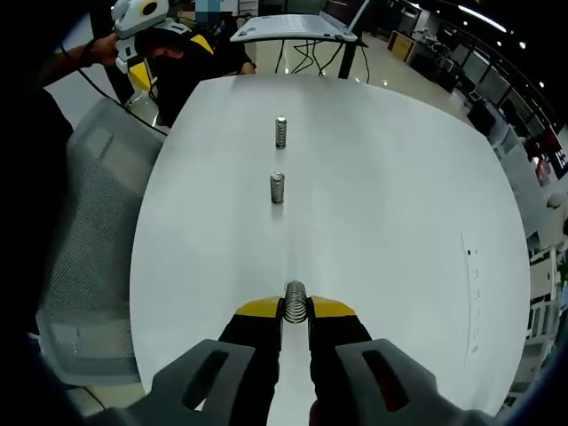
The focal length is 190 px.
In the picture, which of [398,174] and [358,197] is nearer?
[358,197]

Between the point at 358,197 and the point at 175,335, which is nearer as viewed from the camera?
the point at 175,335

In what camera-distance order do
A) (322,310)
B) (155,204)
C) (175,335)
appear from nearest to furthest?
(322,310) → (175,335) → (155,204)

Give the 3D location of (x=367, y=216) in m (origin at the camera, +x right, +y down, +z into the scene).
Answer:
(0.107, 0.000, 0.249)

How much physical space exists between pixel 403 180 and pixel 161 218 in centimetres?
39.4

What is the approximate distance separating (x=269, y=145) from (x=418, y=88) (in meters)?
3.58

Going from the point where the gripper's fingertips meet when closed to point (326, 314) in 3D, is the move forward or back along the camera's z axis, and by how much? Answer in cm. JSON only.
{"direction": "back", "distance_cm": 3.9}

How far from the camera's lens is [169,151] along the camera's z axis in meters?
0.28

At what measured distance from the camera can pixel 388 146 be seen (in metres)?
0.31

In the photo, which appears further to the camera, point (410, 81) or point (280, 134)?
point (410, 81)

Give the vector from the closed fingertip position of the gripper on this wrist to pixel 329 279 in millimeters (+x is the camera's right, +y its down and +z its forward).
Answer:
(42, 13, 89)

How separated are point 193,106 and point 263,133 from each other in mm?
207

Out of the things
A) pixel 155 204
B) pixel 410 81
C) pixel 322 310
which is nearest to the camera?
pixel 322 310

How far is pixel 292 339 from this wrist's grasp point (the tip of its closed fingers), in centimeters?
9.9

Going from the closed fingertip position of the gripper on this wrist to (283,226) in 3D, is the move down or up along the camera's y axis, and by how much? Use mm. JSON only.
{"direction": "up", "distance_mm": 49}

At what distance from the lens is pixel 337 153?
28.8cm

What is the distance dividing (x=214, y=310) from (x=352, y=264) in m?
0.18

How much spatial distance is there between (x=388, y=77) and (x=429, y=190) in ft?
9.94

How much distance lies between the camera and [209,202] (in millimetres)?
241

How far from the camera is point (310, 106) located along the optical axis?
1.103 ft

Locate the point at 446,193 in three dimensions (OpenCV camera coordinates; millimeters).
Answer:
(315, -47, 283)

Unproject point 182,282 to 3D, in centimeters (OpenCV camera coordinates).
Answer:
(-13.7, 8.3, 19.8)

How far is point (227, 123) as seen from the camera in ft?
0.99

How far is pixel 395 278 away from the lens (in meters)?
0.22

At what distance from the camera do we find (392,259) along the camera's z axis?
0.23 metres

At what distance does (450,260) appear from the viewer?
230 mm

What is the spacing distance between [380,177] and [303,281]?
0.667 ft
